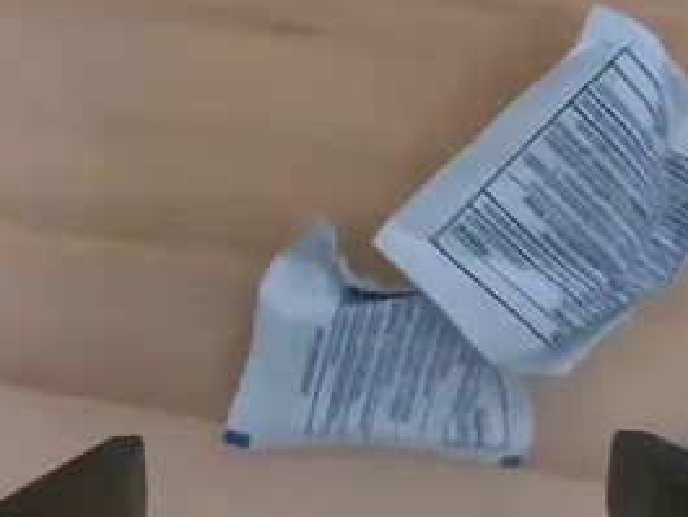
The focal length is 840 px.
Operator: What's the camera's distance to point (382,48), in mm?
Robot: approximately 128 millimeters
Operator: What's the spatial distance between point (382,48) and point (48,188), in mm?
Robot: approximately 55 millimeters
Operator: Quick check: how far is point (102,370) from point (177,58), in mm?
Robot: approximately 50 millimeters
